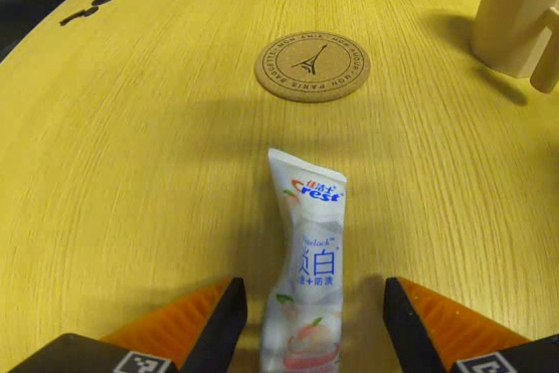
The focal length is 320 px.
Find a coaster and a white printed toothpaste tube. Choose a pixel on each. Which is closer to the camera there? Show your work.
Coaster: pixel (312, 67), depth ~ 24.2 cm
White printed toothpaste tube: pixel (303, 304), depth ~ 11.7 cm
Comparison: 11.7 < 24.2
Closer to the camera: white printed toothpaste tube
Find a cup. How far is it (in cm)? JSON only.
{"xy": [531, 19], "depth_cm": 19.3}
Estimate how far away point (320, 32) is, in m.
0.271
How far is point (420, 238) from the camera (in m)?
0.158
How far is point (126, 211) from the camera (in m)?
0.165
